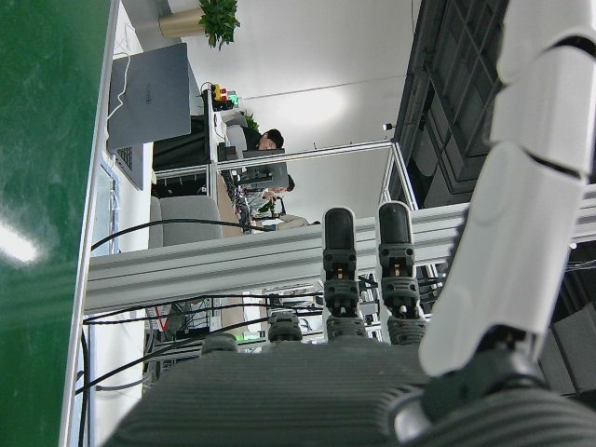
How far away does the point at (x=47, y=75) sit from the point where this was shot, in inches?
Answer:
approx. 12.9 inches
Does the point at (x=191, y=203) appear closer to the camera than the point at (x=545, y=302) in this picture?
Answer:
no
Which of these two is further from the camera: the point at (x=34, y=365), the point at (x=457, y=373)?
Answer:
the point at (x=34, y=365)
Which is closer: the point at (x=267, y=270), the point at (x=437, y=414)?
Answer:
the point at (x=437, y=414)
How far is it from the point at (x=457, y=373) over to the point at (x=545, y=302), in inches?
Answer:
approx. 0.9 inches
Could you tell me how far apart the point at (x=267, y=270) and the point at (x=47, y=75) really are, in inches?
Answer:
approx. 11.0 inches
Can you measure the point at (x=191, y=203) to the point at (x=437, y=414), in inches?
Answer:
approx. 72.7 inches
